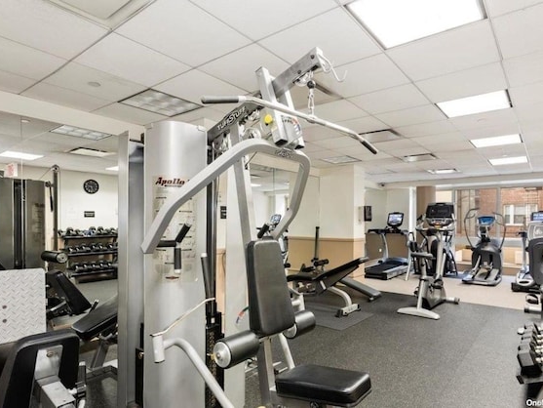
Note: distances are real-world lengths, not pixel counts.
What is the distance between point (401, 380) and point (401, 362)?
0.39 metres

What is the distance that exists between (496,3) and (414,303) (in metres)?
4.67

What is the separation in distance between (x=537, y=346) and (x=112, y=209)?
13.6 ft

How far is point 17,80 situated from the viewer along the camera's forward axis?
3.13 m

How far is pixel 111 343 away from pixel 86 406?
20.2 inches

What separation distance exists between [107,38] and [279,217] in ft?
14.0

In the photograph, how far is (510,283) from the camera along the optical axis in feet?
24.0

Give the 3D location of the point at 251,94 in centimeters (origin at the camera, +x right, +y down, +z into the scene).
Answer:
(-21, -111, 351)

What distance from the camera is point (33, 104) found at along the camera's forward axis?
3.58 meters

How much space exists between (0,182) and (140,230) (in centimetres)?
182

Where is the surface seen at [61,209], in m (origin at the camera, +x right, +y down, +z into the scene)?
(-2.25, 0.06, 3.70)

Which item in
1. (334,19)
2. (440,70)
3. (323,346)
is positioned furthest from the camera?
(323,346)

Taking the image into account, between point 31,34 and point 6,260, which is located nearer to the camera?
point 31,34

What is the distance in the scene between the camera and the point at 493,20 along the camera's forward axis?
225cm

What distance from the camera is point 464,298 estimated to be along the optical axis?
5975mm

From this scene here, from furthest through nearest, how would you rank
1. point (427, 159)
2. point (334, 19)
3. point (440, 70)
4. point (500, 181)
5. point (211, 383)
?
point (500, 181) > point (427, 159) > point (440, 70) > point (334, 19) > point (211, 383)

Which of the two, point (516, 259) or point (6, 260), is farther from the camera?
point (516, 259)

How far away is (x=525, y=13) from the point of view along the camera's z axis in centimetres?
215

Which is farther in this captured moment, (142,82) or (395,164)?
(395,164)

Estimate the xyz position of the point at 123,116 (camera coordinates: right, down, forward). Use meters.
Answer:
(-1.81, -1.07, 4.22)

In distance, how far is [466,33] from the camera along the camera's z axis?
7.90ft

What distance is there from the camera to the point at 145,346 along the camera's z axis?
2.13 meters

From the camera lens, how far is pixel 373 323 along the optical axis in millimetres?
4565
